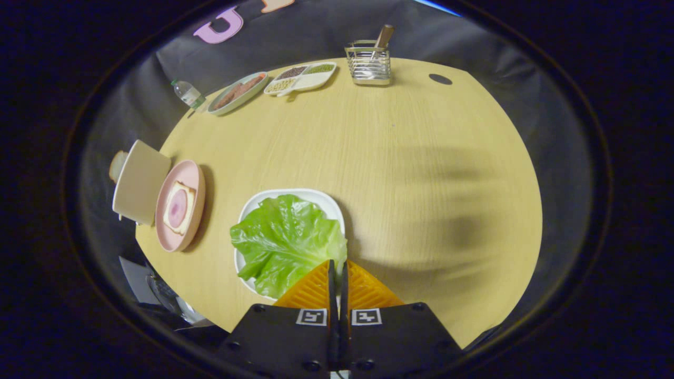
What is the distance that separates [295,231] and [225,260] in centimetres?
14.8

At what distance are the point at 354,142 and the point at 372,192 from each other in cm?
8.6

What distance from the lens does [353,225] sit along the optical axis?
183mm

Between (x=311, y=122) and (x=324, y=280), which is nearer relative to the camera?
(x=324, y=280)

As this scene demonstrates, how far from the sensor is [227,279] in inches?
7.31

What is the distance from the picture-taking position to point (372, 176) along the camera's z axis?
0.201 metres

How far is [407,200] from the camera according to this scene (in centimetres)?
18.4

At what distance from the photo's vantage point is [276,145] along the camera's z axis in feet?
0.815

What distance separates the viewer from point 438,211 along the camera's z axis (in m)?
0.173

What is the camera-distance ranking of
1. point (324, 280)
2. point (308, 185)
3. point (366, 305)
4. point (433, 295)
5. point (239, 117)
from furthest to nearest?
1. point (239, 117)
2. point (308, 185)
3. point (433, 295)
4. point (324, 280)
5. point (366, 305)

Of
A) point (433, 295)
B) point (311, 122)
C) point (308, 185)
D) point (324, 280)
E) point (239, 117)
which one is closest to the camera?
point (324, 280)

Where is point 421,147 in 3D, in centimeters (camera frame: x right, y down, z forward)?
(10.6, -7.5, 20.5)

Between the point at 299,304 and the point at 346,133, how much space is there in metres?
0.233

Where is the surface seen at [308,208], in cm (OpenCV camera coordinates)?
(-3.3, 1.4, 16.8)

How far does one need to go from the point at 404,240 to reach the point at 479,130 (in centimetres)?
25.2

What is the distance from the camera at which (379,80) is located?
24.5 centimetres

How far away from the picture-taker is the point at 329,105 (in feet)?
0.857

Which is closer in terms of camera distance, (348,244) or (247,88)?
(348,244)

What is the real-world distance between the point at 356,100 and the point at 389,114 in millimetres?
71

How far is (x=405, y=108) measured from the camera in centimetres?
23.4

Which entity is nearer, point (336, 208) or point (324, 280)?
point (324, 280)

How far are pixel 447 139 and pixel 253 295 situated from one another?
1.215 ft

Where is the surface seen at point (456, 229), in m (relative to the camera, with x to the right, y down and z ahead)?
(0.130, 0.043, 0.162)
